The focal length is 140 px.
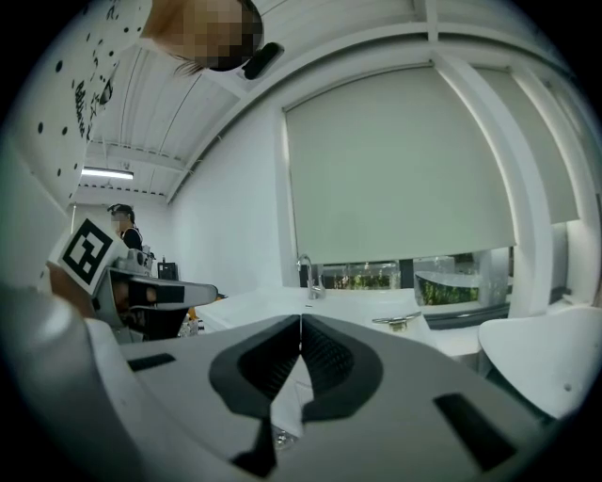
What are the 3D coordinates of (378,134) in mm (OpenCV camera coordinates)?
(505, -719, 723)

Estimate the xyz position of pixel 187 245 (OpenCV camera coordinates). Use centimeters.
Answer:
(-186.1, 2.0, 195.7)

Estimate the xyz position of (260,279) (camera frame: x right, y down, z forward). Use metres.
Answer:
(-0.315, 0.269, 1.042)

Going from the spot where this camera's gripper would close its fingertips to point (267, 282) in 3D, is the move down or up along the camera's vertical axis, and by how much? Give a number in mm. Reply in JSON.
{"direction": "down", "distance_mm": 231}

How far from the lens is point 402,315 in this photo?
0.379 meters

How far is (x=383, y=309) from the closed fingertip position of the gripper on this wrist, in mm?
592

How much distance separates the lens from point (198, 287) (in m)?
0.153

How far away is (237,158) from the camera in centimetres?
123.1

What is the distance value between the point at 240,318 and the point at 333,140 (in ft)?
4.182

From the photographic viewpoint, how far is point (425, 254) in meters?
0.625

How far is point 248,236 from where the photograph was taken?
1.106m

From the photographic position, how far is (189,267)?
1.928m

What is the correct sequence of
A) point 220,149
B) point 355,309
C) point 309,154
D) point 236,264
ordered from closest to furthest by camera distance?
point 355,309
point 309,154
point 236,264
point 220,149

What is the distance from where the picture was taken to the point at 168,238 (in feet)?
9.374

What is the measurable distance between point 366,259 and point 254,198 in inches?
36.78

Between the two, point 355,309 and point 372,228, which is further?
point 372,228

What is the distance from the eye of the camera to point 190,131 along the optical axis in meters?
1.375

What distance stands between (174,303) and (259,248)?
3.077 feet

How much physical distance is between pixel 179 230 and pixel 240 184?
216.7 cm

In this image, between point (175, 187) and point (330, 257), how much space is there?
3.529 metres

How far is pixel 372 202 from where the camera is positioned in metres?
0.773

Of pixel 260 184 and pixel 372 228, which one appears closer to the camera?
pixel 372 228

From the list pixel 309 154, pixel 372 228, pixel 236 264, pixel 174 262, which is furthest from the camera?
pixel 174 262

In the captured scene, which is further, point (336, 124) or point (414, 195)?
point (336, 124)

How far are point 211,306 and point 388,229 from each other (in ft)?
3.505

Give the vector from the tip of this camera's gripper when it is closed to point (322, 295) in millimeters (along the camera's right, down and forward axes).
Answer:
(115, 214, 605)

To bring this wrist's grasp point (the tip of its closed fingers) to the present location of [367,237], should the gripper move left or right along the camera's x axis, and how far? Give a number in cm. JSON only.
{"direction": "right", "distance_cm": 39.8}
